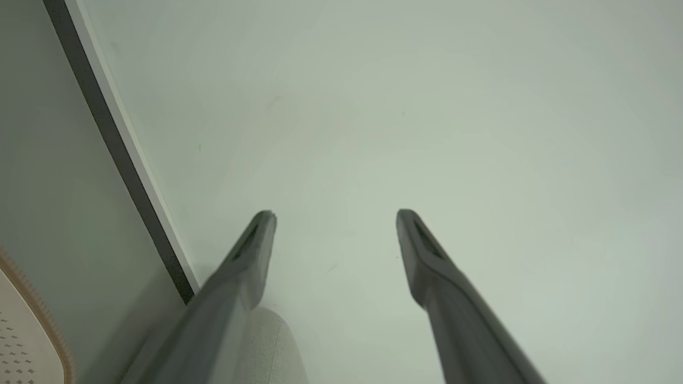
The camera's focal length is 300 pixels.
I'd like to know which is nearer the camera: the point at <420, 191> or the point at <445, 64>.
the point at <445, 64>
For the log: distance between the point at <217, 191> and the point at <103, 3>?
39.2 cm
Out of the point at <171, 217> and the point at <190, 64>, which one is the farther away?
the point at <171, 217>
In this picture, how far from the camera is the point at <105, 260>?
57.2 cm
I'd like to know the distance between the point at <171, 217> and the point at <190, 64>.
36.1 cm
Compare the point at <217, 191> with the point at <103, 3>: which one is closer to the camera?
the point at <103, 3>
